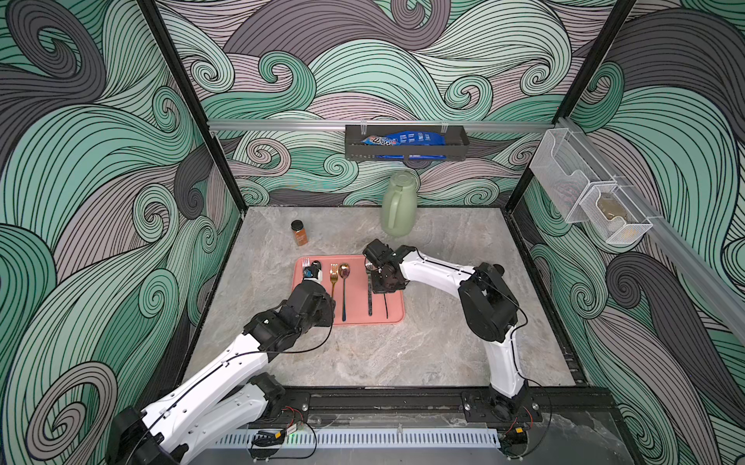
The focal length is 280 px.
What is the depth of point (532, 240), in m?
1.133
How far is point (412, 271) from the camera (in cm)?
65.8
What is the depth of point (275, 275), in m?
1.018
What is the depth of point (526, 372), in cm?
81.0
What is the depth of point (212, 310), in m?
0.931
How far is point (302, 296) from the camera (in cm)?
57.4
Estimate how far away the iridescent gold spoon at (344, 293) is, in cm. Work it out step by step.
True size ~ 20.0 cm
Edges: (344, 264), (344, 322)
Apparent size = 322 - 264 = 58 px
Distance = focal length * true size / apparent size = 280 * 20.0 / 58 = 96.6 cm
